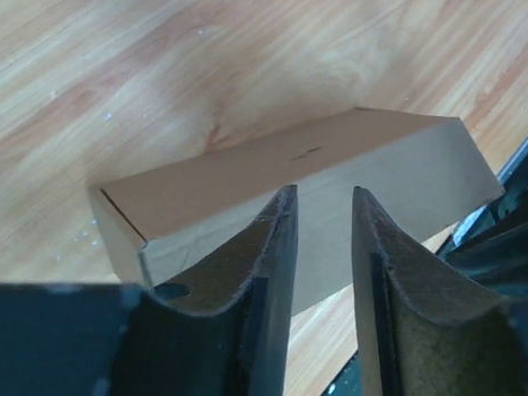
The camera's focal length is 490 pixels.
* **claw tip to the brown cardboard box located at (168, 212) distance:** 0.089 m
